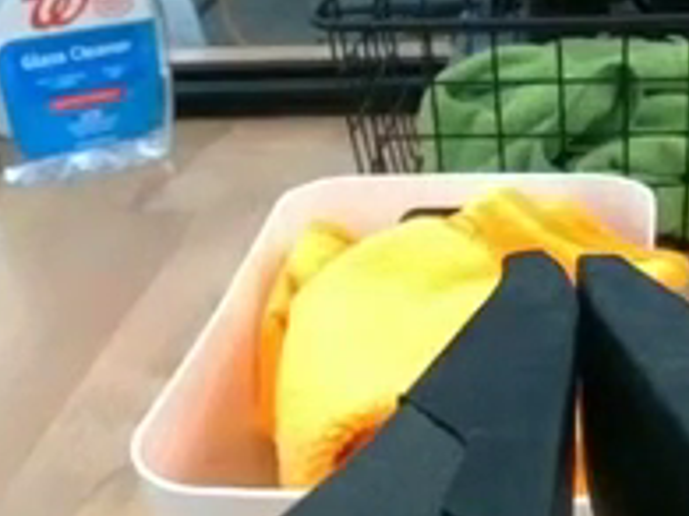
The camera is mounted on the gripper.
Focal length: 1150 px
* **measured depth of pixel (563, 404):** 7.8 centimeters
* **pixel (687, 411) distance to camera:** 7.4 centimeters
* **pixel (439, 192) depth:** 43.2 centimeters
